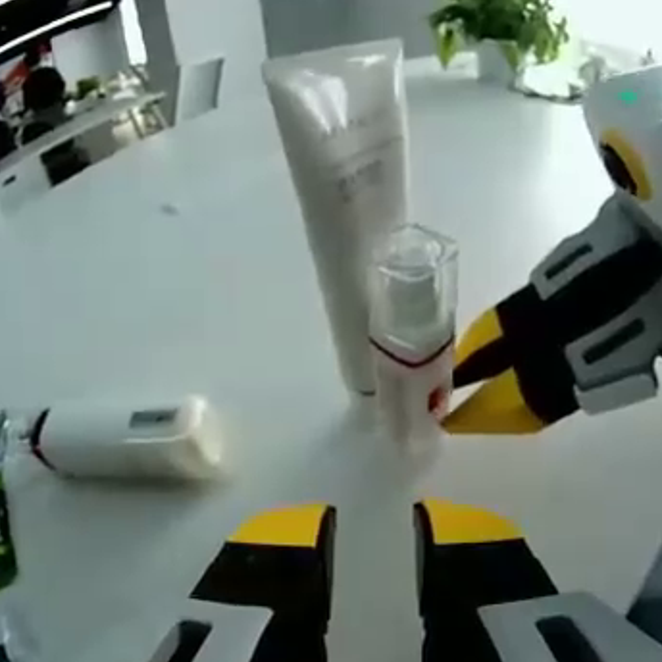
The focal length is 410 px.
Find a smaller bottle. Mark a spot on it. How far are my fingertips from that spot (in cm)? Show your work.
Where the fingertips would meet: at (358, 477), depth ≈ 12.4 cm
Smaller bottle: at (412, 276), depth ≈ 13.1 cm
Forward = object depth - fingertip depth = 13.1 - 12.4 = 0.7 cm
Right of the fingertips ≈ 1.7 cm
Down from the fingertips ≈ -6.4 cm
Straight-line distance = √(forward² + right² + down²) = √(0.7² + 1.7² + (-6.4)²) = 6.7 cm
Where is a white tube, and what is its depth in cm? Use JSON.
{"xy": [341, 102], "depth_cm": 11.8}
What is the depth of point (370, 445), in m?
0.216
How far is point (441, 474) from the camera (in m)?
0.198
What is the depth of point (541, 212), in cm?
38.5
